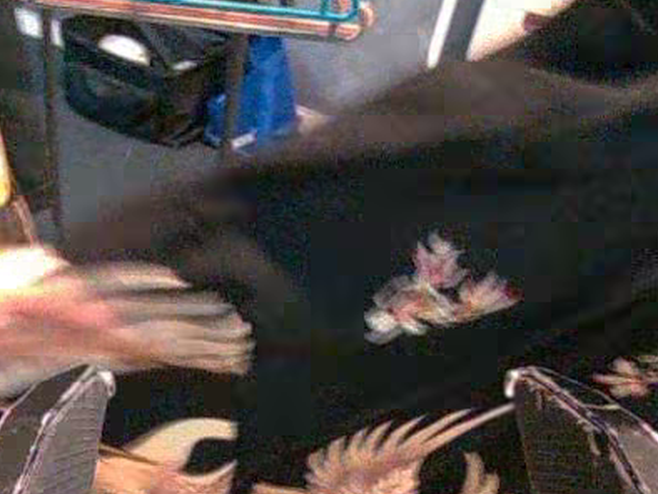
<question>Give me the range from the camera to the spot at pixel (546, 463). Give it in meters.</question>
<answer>0.099m</answer>
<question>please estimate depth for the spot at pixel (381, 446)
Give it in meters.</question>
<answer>0.335m</answer>
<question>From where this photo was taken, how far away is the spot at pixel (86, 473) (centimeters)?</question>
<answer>8.9cm</answer>
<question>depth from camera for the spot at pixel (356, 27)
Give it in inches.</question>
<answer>26.8in</answer>
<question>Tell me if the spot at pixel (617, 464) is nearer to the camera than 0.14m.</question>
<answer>yes</answer>
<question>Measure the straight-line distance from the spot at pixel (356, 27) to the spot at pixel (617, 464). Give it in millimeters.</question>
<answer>642mm</answer>
